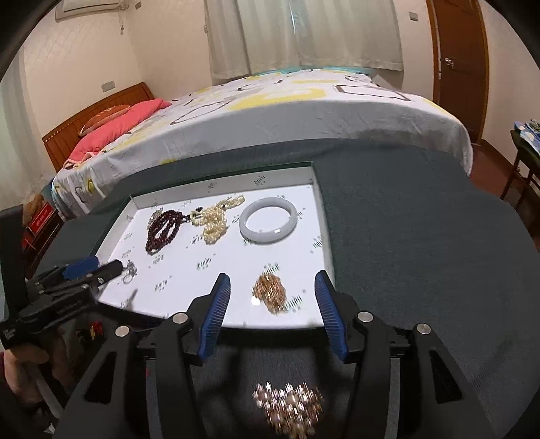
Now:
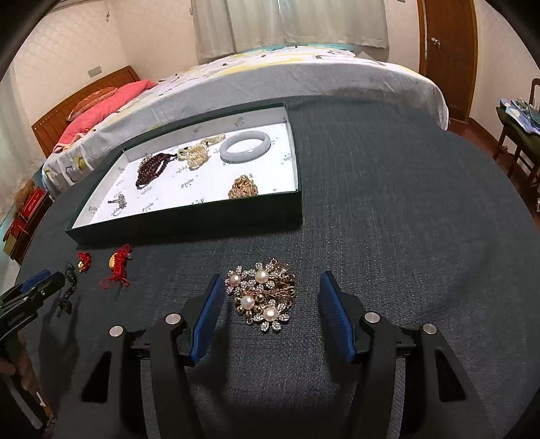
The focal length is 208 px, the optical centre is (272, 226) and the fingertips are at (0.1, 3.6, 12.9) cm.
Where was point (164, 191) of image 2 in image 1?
[177, 268]
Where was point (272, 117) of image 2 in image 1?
[298, 178]
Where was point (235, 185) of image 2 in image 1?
[260, 283]
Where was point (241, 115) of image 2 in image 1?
[262, 174]
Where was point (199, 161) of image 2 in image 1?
[216, 234]
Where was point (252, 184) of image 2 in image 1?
[279, 287]
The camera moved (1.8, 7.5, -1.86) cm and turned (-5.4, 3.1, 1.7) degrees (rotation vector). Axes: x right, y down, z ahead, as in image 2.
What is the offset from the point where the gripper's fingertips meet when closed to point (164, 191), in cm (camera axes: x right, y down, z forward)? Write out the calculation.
Match in image 1: (177, 268)
Lens distortion: too large to triangulate
Depth ≈ 23.4 cm
Right of the camera ≈ -13.7 cm
Down from the camera ≈ -4.4 cm
Offset = (right, down, depth) - fingertips = (-13.7, -4.4, 23.4) - (0.1, 3.6, 12.9) = (-13.8, -8.0, 10.5) cm
Between the fingers? no
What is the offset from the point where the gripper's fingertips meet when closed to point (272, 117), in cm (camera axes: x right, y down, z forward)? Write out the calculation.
Match in image 1: (298, 178)
Lens distortion: too large to triangulate
Depth ≈ 28.9 cm
Right of the camera ≈ 0.0 cm
Down from the camera ≈ -16.8 cm
Offset = (right, down, depth) - fingertips = (0.0, -16.8, 28.9) - (0.1, 3.6, 12.9) = (-0.1, -20.4, 16.0) cm
Between the fingers? no
